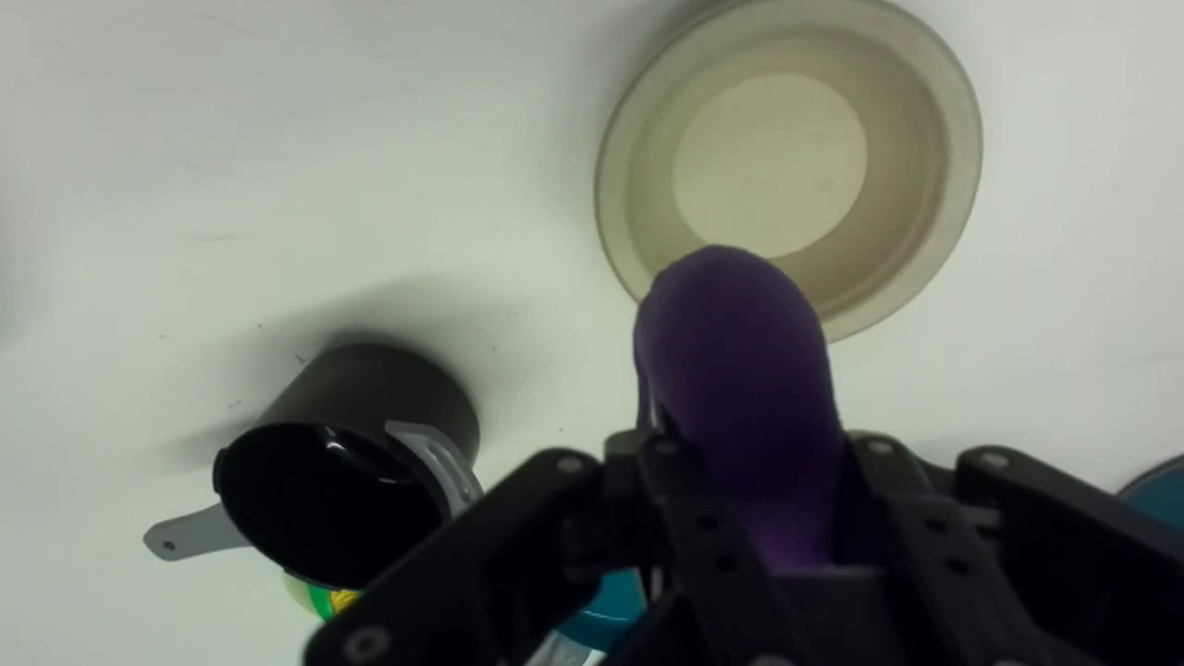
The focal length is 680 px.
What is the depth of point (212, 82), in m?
0.310
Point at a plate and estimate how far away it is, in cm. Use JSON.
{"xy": [769, 166], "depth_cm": 31.4}
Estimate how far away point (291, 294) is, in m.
0.363
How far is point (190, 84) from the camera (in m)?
0.311
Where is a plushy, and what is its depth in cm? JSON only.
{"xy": [732, 341], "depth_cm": 14.3}
